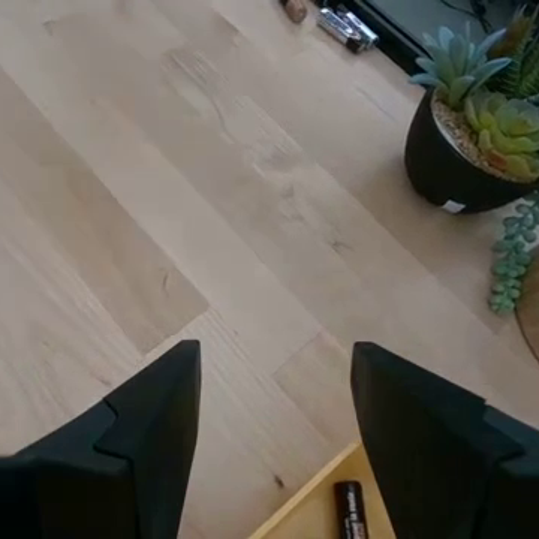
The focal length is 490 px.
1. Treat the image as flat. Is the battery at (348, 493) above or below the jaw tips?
below
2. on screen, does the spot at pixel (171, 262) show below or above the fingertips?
above
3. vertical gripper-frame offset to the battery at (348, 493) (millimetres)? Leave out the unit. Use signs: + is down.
124
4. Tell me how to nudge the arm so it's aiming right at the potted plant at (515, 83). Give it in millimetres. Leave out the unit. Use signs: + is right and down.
(172, -61)
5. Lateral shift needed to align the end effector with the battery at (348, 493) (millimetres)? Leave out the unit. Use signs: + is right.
44
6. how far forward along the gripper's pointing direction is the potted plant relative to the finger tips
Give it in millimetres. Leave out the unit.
238
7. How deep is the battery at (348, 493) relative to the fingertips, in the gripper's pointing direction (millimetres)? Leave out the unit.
83
